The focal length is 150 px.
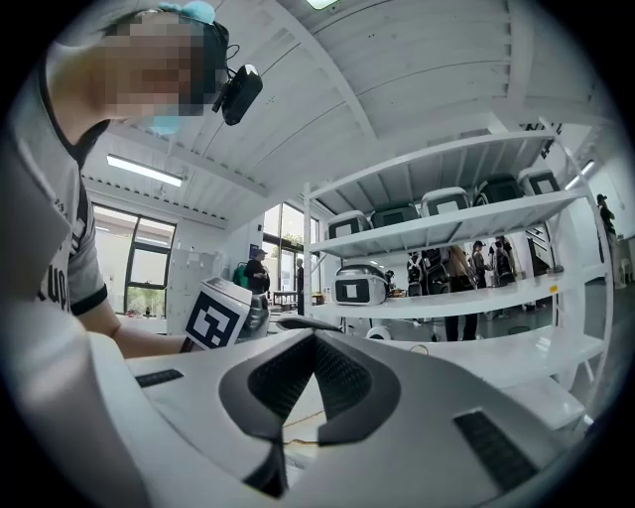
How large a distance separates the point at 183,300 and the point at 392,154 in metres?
3.94

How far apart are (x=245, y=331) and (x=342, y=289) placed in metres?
0.81

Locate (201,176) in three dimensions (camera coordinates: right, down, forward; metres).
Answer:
(-1.773, -1.219, 1.824)

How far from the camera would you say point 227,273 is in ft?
10.02

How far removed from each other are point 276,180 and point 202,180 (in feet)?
4.00

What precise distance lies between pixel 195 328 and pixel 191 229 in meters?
3.57

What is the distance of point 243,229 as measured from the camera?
353.5 cm

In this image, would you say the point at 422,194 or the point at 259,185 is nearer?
the point at 422,194

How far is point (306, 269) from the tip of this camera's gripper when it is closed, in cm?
85.8

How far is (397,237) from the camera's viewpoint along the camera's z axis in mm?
848

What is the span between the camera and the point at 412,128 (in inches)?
44.67

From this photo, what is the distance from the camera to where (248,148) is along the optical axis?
152.4 centimetres

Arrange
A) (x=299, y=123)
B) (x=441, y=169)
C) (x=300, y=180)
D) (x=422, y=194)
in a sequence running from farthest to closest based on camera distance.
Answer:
(x=300, y=180)
(x=299, y=123)
(x=422, y=194)
(x=441, y=169)

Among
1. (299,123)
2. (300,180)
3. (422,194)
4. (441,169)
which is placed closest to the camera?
(441,169)

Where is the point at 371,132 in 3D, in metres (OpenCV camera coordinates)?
(0.569, -1.261, 1.235)

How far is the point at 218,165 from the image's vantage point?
166.1 centimetres

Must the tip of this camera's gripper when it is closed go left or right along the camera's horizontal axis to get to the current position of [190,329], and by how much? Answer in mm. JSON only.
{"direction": "left", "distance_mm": 117}

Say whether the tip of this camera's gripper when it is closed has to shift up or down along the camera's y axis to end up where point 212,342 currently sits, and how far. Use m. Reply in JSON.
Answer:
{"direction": "down", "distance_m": 0.032}

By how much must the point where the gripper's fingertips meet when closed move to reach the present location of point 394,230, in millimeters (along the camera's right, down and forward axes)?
(392, -171, 577)

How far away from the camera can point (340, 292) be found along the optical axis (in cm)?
90.3

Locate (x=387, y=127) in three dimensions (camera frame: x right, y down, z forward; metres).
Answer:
(0.789, -1.413, 1.268)

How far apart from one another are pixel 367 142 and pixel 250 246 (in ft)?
10.94

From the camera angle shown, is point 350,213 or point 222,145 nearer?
point 350,213

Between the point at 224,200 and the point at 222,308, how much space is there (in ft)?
10.25

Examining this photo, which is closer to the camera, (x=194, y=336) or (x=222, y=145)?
(x=194, y=336)

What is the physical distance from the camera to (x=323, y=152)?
66.68 inches

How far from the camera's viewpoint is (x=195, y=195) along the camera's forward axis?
2.23 meters
